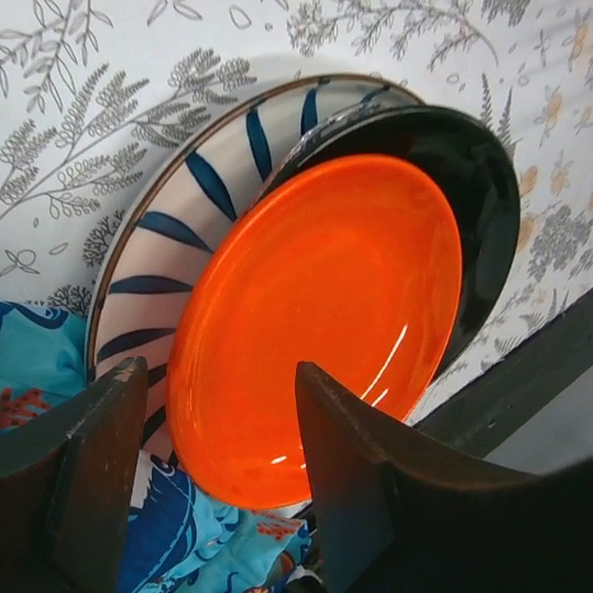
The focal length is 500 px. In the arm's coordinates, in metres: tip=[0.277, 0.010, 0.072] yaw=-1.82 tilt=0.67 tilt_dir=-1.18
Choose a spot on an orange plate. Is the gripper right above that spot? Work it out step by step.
Orange plate: at (338, 274)
Where the gripper would land: (190, 343)
Offset right in the image ≈ 0.076 m
Offset up in the image ≈ 0.002 m
Image right, in the arm's axes = (cos(yaw), sin(yaw)) = (cos(-1.82), sin(-1.82)) = (-0.247, -0.969)
Image up, in the arm's axes = (-sin(yaw), cos(yaw)) = (0.969, -0.247)
Move = offset right × image right + offset up × image up = 0.076 × (-0.247, -0.969) + 0.002 × (0.969, -0.247) = (-0.017, -0.074) m
Target = tip + move = (0.277, 0.010) + (-0.017, -0.074) = (0.260, -0.064) m
Distance to move = √((-0.017)² + (-0.074)²) = 0.076 m
Lined up (within 0.02 m)? 0.076 ≥ 0.02, so no
